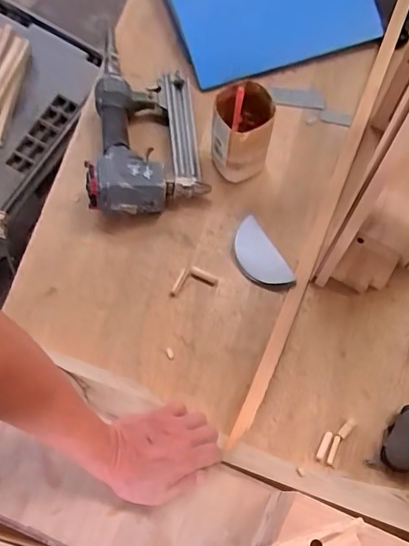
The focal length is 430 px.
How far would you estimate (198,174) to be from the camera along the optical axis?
2.275 feet

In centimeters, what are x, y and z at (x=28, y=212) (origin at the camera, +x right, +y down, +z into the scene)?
(-52.5, -14.4, 142.3)

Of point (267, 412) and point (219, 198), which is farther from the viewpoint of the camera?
point (219, 198)

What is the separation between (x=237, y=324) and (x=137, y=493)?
28.3 centimetres

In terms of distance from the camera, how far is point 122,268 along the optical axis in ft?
2.162

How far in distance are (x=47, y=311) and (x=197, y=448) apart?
1.008 feet

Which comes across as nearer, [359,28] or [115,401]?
[115,401]

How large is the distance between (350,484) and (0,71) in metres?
1.571

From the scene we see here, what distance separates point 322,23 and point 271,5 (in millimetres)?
94

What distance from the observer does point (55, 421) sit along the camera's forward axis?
14.25 inches

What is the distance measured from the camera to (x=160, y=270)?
655mm

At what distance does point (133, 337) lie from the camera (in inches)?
23.99

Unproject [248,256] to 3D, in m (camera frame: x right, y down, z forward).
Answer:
(0.063, -0.010, 0.657)

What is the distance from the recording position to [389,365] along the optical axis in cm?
60.1

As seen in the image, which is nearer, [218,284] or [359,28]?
[218,284]

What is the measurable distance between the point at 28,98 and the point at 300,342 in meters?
1.287

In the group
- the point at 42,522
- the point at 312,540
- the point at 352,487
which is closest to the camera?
the point at 312,540

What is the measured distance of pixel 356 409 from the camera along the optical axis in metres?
0.568

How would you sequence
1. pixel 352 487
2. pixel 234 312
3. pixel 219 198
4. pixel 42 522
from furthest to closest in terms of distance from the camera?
pixel 219 198 → pixel 234 312 → pixel 352 487 → pixel 42 522

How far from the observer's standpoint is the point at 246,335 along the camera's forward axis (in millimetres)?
615

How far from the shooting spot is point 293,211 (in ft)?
2.302

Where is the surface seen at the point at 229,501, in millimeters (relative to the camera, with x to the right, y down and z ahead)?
(29, 258, 438)

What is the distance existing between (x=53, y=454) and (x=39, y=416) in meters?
0.141
